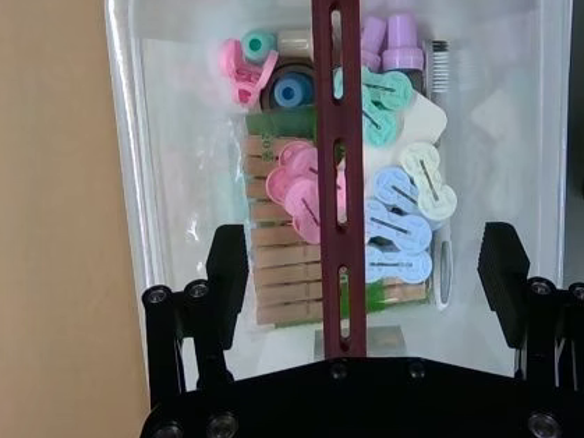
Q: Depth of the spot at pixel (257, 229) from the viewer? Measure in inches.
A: 14.4 in
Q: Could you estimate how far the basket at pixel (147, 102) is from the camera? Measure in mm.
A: 249 mm
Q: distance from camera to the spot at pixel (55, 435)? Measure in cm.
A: 51.5 cm
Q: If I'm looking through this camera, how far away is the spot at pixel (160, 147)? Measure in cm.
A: 26.2 cm
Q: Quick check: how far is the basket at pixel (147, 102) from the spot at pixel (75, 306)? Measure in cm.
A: 29.0 cm
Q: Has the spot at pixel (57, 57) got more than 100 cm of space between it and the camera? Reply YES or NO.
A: NO
